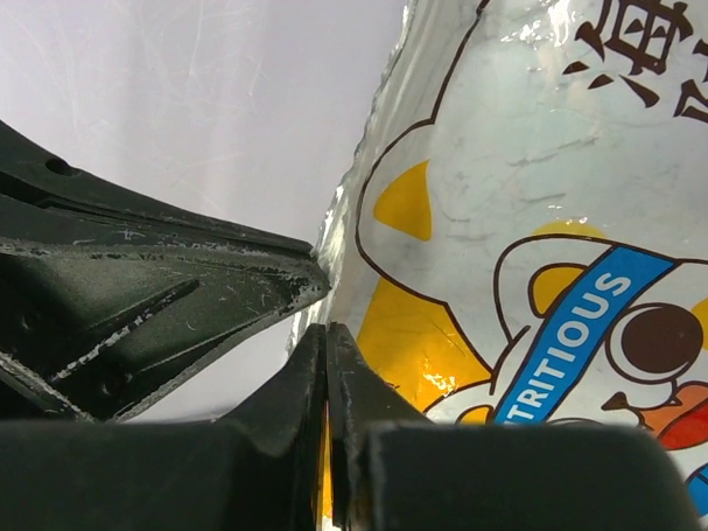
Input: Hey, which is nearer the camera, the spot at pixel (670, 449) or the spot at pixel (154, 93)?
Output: The spot at pixel (670, 449).
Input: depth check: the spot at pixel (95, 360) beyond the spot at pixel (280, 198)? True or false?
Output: False.
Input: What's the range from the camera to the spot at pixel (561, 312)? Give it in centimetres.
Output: 16.0 cm.
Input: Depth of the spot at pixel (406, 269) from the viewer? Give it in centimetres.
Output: 15.7 cm.
